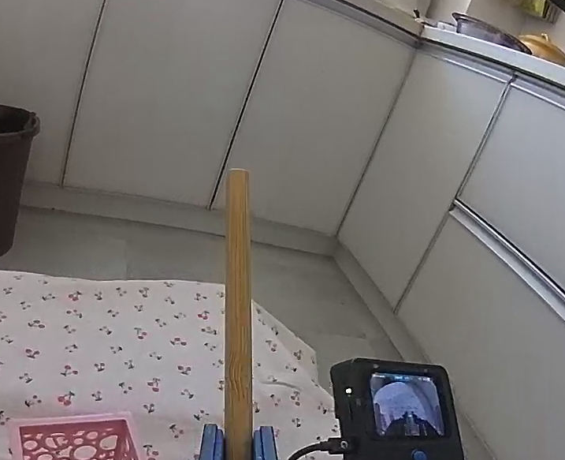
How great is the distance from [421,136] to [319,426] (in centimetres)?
91.0

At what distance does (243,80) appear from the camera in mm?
1180

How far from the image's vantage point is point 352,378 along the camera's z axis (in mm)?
289

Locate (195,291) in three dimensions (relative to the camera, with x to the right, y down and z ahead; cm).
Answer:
(-10.8, 7.6, 59.9)

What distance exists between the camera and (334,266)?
150.0 centimetres

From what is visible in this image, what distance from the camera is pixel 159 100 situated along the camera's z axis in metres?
1.139

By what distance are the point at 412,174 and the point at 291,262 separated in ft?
1.443

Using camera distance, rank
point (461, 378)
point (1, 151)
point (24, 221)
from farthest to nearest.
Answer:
point (24, 221), point (461, 378), point (1, 151)

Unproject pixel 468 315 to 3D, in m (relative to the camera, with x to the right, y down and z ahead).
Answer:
(0.390, 0.164, 0.953)

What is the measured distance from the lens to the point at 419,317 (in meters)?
1.086

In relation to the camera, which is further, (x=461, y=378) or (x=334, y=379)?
(x=461, y=378)

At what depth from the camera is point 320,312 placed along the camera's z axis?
122.8 cm

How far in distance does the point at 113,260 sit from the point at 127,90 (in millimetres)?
413

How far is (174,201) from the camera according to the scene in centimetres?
128.6

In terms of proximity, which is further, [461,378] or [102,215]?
[102,215]

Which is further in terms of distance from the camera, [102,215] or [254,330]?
[102,215]

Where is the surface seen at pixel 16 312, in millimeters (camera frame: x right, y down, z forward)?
(-272, 75, 440)

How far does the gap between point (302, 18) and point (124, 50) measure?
0.434 m

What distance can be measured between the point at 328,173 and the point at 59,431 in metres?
1.196

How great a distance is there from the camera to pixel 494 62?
0.995 meters

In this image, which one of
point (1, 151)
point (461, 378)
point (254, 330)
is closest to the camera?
point (254, 330)

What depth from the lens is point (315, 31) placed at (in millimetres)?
1170

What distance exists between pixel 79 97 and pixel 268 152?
50.7cm
